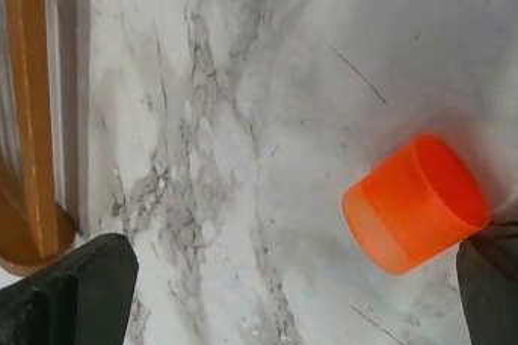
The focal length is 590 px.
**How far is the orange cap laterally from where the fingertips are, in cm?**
Relative to the jaws, the side-to-side position of the orange cap is 3.0 centimeters right.

